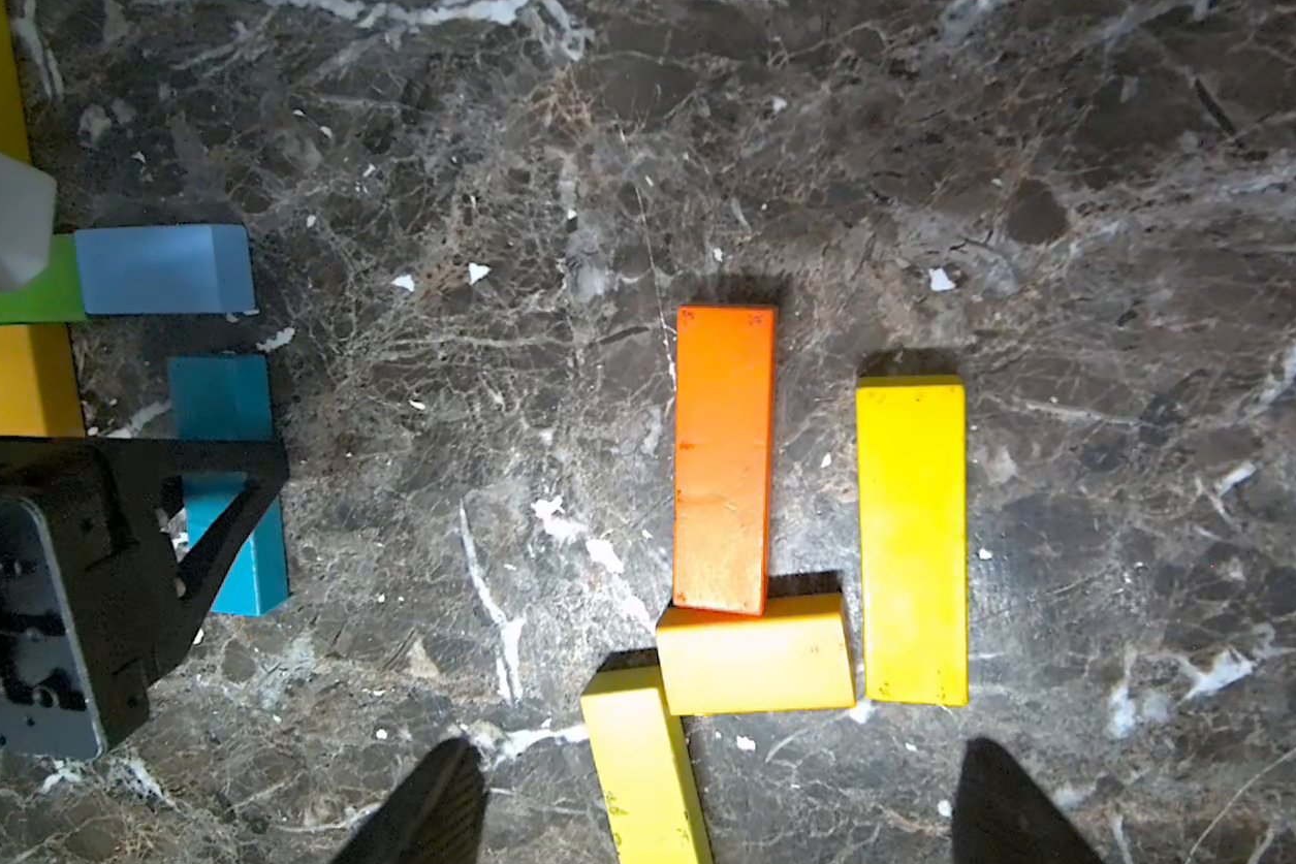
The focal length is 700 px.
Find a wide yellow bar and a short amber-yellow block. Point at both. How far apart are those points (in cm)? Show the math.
Wide yellow bar: at (914, 536), depth ≈ 20.1 cm
Short amber-yellow block: at (754, 654), depth ≈ 21.7 cm
Offset across the image ≈ 5.9 cm
Depth offset = 21.7 - 20.1 = 1.6 cm
Straight-line distance = sqrt(offset across the image^2 + depth offset^2) = sqrt(5.9^2 + 1.6^2) = 6.1 cm
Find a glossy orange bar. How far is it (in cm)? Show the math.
Location: (723, 458)
Edges: (720, 612), (727, 306)
Span in pixels = sqrt((727 - 720)^2 + (612 - 306)^2) = 306 px
True span ≈ 8.9 cm
Depth = focal length * true span / span in pixels = 700 * 8.9 / 306 = 20.4 cm
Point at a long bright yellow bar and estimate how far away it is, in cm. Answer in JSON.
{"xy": [651, 804], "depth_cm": 23.3}
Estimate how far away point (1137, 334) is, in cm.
19.5
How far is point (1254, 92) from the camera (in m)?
0.18
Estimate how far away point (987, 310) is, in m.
0.20
